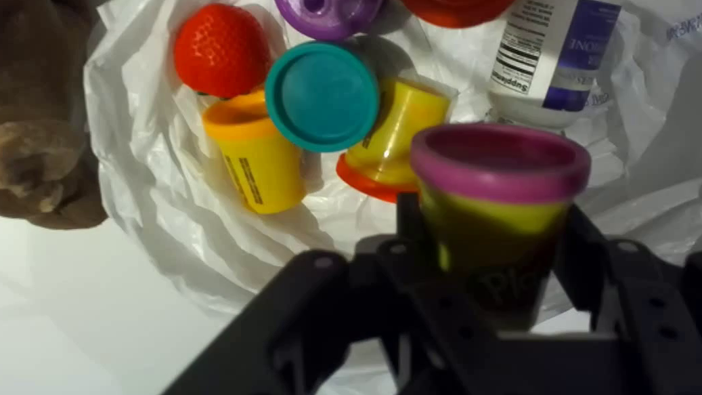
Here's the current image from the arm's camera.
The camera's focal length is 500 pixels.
Question: will need to grip the strawberry located at (221, 51), how wide is it
Answer in mm.
Answer: approximately 44 mm

Question: What's the distance to the orange-lidded yellow tub located at (264, 162) from the camera position, in mm?
Answer: approximately 248 mm

